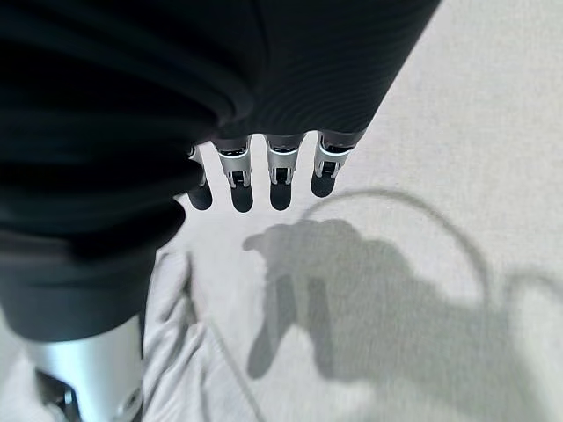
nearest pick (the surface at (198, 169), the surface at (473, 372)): The surface at (198, 169)
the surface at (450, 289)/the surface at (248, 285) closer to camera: The surface at (450, 289)
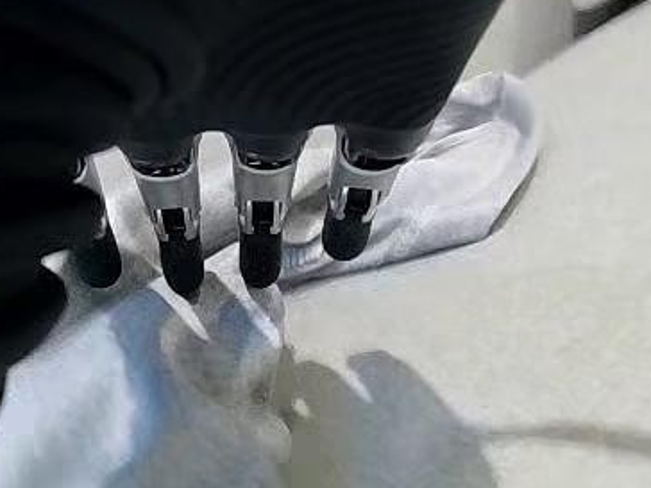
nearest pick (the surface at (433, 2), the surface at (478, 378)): The surface at (433, 2)
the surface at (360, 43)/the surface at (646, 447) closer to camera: The surface at (360, 43)
